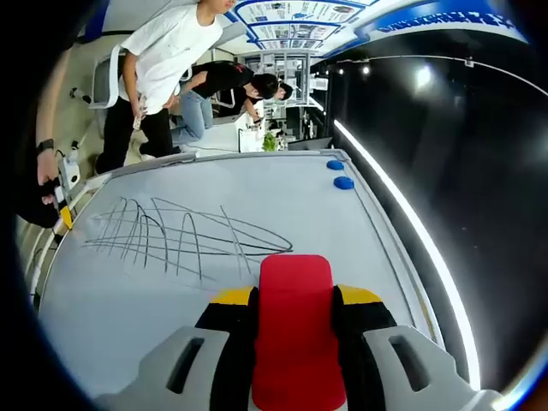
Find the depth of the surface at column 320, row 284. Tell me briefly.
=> It's roughly 115 mm from the lens.
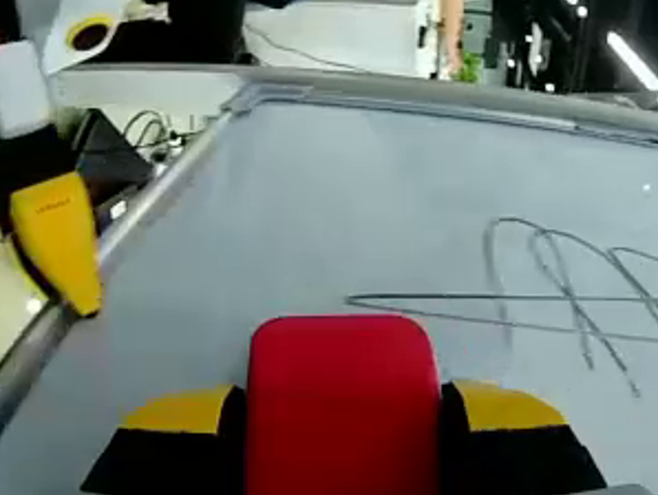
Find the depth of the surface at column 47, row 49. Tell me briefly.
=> It's roughly 176 mm from the lens.
